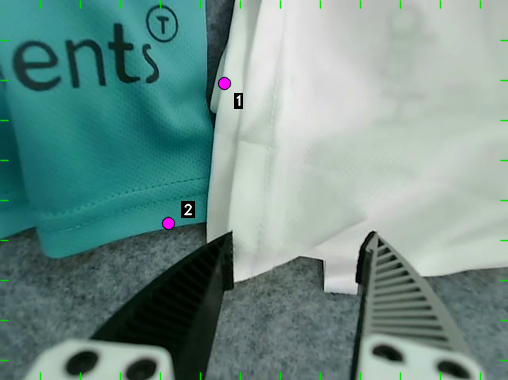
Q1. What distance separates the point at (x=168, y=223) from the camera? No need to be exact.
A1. 0.14 m or so.

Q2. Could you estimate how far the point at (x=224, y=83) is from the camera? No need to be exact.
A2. Somewhere near 0.13 m.

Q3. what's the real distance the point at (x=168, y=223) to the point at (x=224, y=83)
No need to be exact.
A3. Close to 0.06 m.

